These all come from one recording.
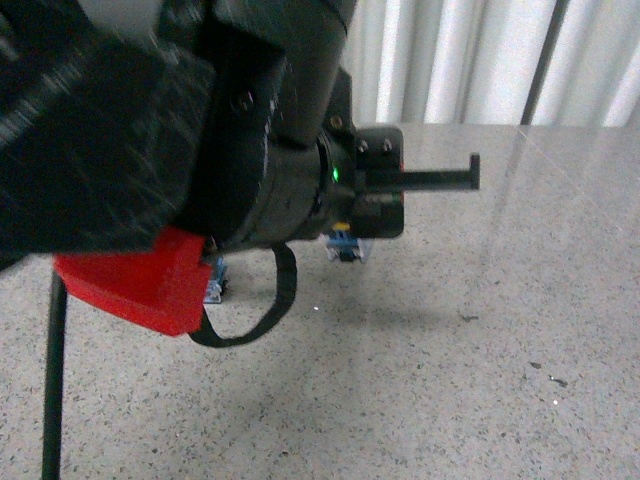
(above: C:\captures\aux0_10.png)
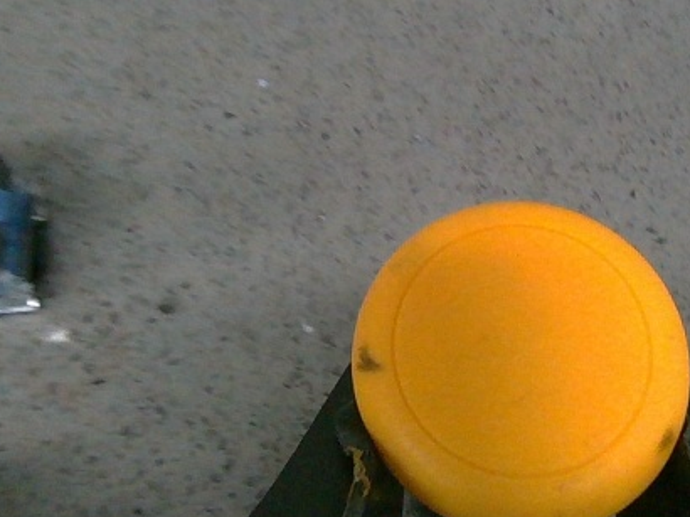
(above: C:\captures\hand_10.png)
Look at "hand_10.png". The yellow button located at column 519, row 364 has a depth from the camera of 7 cm.
